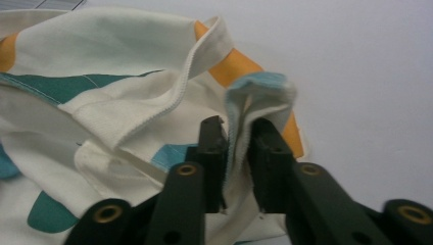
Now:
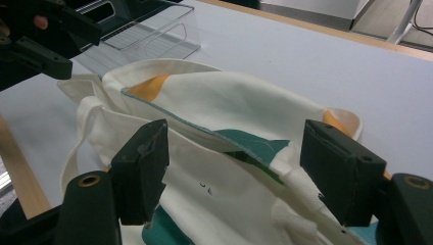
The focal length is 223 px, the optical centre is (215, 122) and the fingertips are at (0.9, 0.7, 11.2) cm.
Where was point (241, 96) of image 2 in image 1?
[110, 33]
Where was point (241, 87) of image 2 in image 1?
[104, 22]
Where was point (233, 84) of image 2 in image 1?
[94, 20]
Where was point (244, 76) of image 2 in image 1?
[104, 8]
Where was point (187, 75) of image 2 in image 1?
[40, 24]
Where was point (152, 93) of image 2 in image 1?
[8, 58]
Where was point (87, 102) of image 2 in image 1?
out of view
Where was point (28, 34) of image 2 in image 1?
out of view
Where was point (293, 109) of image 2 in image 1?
[165, 31]
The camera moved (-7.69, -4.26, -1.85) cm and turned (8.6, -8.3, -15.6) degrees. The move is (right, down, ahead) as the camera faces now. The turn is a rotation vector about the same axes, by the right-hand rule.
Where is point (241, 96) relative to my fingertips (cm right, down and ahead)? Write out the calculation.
Same point in image 1: (110, 33)
Lens distortion: small
Corrected for the turn = (110, 33) rotated by (-8.6, 8.3, 15.6) degrees = (171, 55)
Disparity in x = 171 − 241 = -70 px
Pixels from centre = 171 − 215 = -44 px
Depth = (focal length × move right − pixels from centre × move ahead) ÷ disparity = (223 × (-7.69) − (-44) × (-1.85)) ÷ (-70) = (-1714.87 − 81.4) ÷ (-70) = -1796.27 ÷ (-70) = 25.7 cm
Right of the camera = (x − centre x) × depth ÷ focal length = (241 − 215) × 25.7 ÷ 223 = 3.0 cm
Down from the camera = (y − centre y) × depth ÷ focal length = (96 − 122) × 25.7 ÷ 223 = -3.0 cm
From the fingertips = (right, down, depth) − fingertips = (3.0, -3.0, 25.7) − (0.9, 0.7, 11.2) = (2.1, -3.7, 14.5) cm
Between the fingers? no
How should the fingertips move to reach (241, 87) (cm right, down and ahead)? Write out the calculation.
Same point in image 1: (104, 22)
Lens distortion: small
Corrected for the turn = (104, 22) rotated by (-8.6, 8.3, 15.6) degrees = (169, 45)
Disparity in x = 169 − 241 = -72 px
Pixels from centre = 169 − 215 = -46 px
Depth = (focal length × move right − pixels from centre × move ahead) ÷ disparity = (223 × (-7.69) − (-46) × (-1.85)) ÷ (-72) = (-1714.87 − 85.1) ÷ (-72) = -1799.97 ÷ (-72) = 25.0 cm
Right of the camera = (x − centre x) × depth ÷ focal length = (241 − 215) × 25.0 ÷ 223 = 2.9 cm
Down from the camera = (y − centre y) × depth ÷ focal length = (87 − 122) × 25.0 ÷ 223 = -3.9 cm
From the fingertips = (right, down, depth) − fingertips = (2.9, -3.9, 25.0) − (0.9, 0.7, 11.2) = (2.0, -4.6, 13.8) cm
Between the fingers? no
